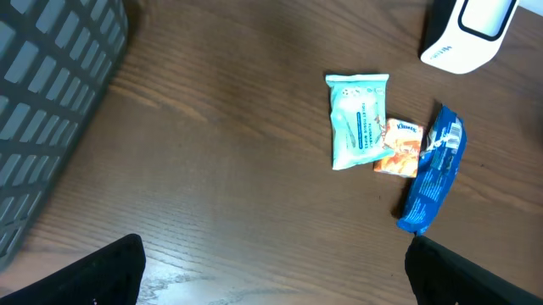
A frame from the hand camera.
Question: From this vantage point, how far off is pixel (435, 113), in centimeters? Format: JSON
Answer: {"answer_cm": 42.7}

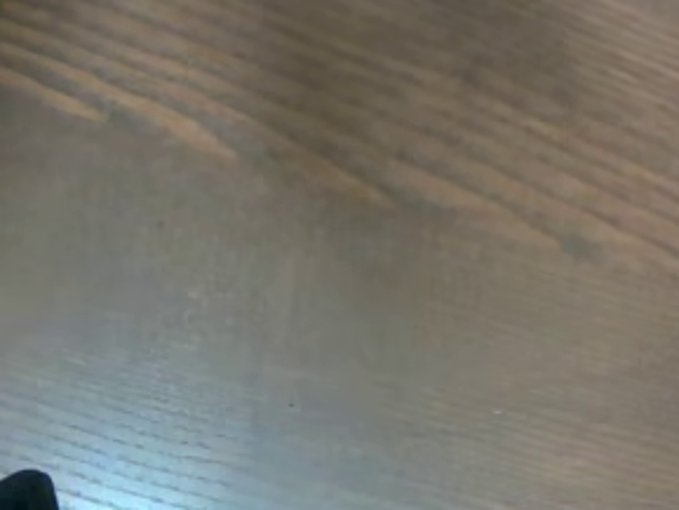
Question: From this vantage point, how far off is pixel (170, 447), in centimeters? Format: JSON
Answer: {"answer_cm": 34.5}

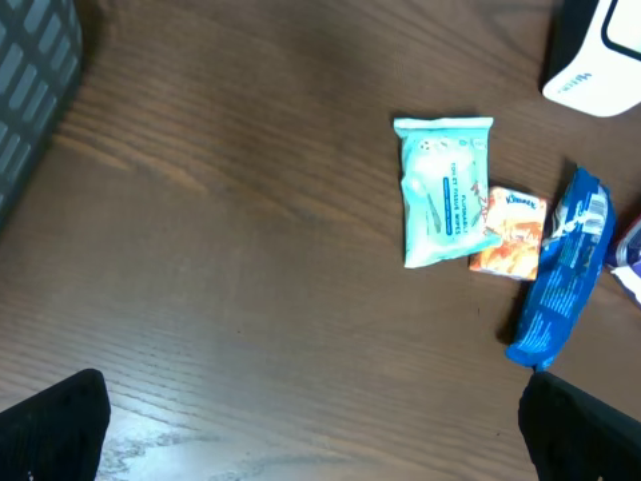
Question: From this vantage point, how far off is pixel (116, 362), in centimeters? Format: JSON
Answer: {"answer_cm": 32.1}

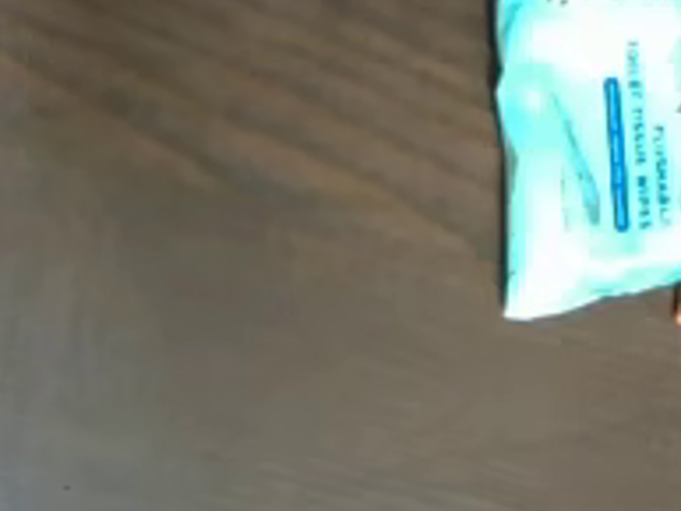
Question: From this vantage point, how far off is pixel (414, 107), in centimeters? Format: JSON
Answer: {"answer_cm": 38.2}

